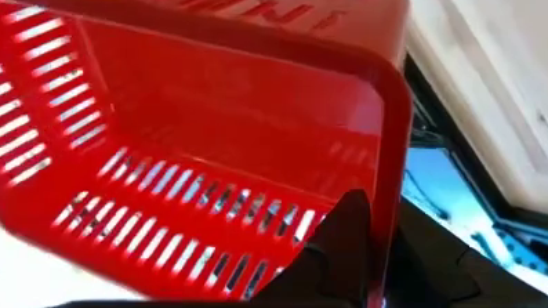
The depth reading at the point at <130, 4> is 8.5 cm.
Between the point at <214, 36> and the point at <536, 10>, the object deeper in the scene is the point at <536, 10>.
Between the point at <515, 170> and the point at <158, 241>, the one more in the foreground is the point at <158, 241>.
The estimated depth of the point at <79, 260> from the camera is 18.4 cm.
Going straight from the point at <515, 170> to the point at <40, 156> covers 37.8 cm.
